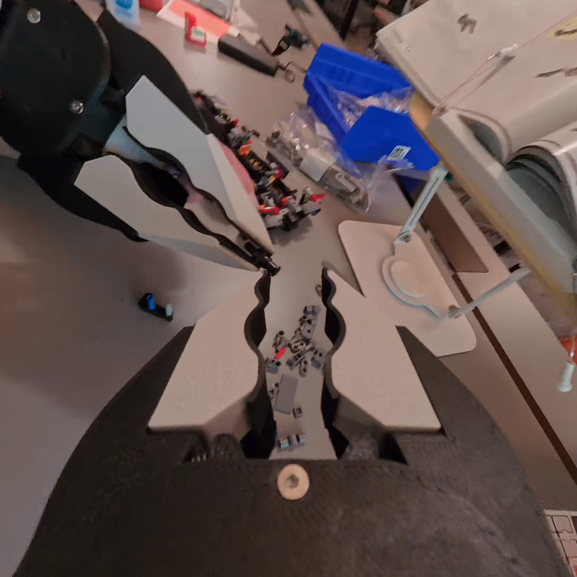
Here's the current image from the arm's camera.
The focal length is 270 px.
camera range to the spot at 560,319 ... 197.0 cm.
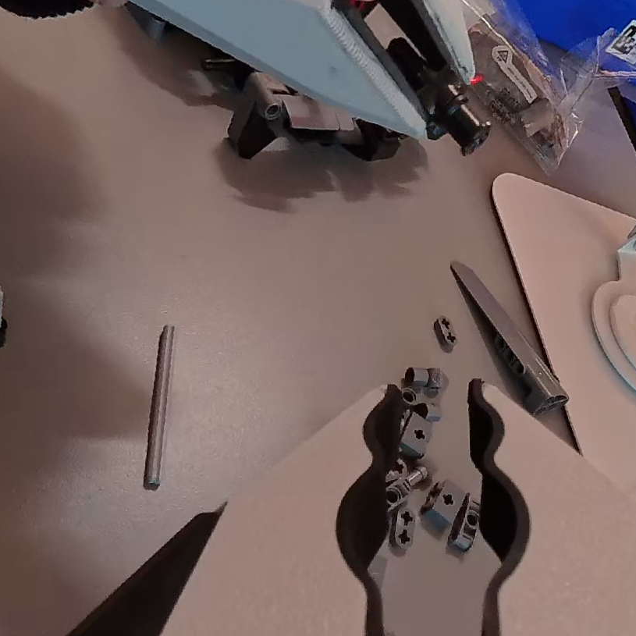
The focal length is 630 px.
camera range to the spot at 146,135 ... 27.6 cm.
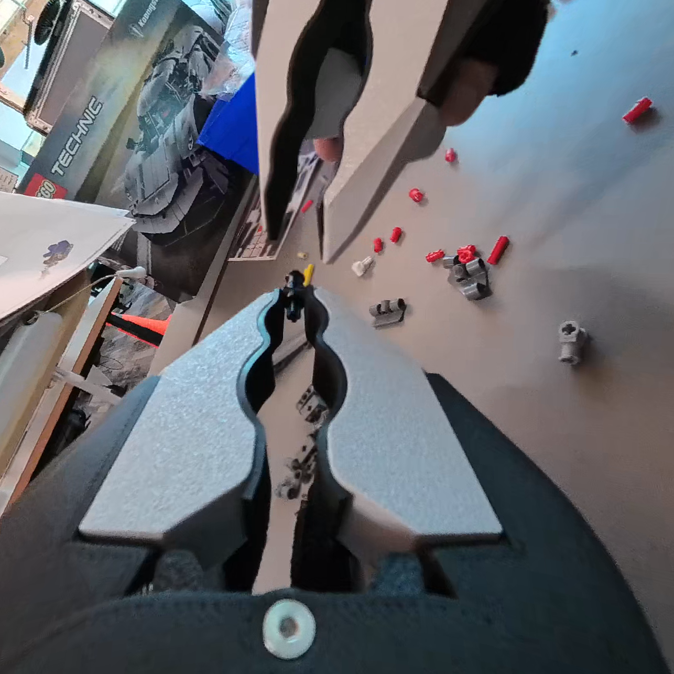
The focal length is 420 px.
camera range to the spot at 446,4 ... 12.1 cm.
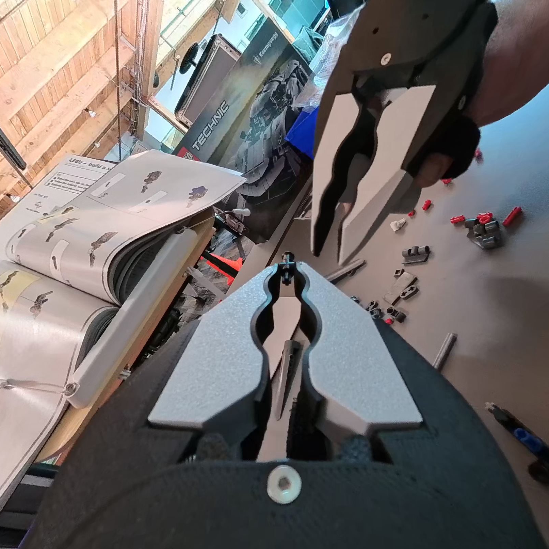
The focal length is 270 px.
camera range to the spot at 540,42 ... 15.4 cm.
